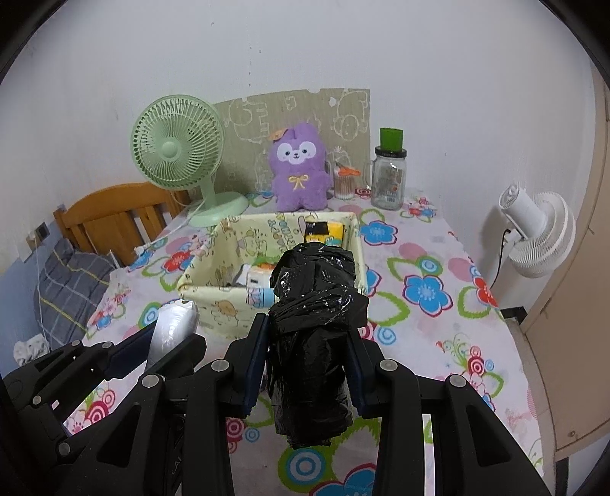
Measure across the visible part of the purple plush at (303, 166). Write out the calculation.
Actual size ≈ 12.4 cm
Endpoints: (271, 170), (324, 165)
Size in pixels = √((324 - 271)² + (170 - 165)²) = 53 px
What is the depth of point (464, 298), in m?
0.292
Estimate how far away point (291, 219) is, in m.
0.327
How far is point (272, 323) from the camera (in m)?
0.112
